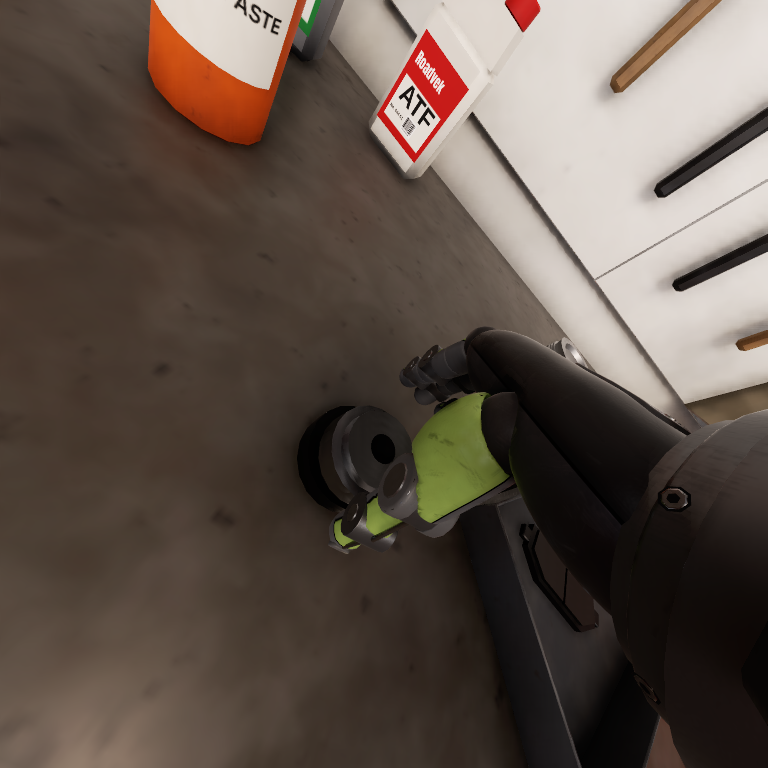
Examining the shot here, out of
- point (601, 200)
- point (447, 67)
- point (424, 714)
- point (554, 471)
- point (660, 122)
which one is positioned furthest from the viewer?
point (601, 200)

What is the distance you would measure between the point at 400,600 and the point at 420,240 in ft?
1.345

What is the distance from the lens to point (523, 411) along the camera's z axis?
7.8cm

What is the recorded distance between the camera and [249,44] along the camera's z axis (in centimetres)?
21.5

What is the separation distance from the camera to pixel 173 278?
0.191 m

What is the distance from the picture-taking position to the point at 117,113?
21.3cm

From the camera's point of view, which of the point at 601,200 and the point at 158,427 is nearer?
the point at 158,427

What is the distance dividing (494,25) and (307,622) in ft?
1.888

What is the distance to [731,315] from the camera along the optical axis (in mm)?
530

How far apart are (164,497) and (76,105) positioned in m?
0.259

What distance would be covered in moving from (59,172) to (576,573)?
0.987 feet

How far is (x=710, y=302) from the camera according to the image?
529 mm

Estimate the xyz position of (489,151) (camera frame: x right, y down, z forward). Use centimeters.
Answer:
(18.3, -40.2, 52.5)

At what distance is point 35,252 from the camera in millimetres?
154

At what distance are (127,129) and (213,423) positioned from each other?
0.725 ft

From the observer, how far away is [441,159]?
557 millimetres

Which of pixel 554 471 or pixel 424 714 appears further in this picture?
pixel 424 714

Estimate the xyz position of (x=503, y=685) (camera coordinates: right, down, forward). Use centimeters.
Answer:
(8.7, 22.0, 22.1)

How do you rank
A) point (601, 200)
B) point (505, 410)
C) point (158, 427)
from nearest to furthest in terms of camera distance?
point (505, 410) < point (158, 427) < point (601, 200)

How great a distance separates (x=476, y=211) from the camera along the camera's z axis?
590 millimetres

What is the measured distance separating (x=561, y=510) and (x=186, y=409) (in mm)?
180

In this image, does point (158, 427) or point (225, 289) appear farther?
point (225, 289)

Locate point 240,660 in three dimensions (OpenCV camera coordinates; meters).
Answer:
(-0.067, 0.128, 0.140)
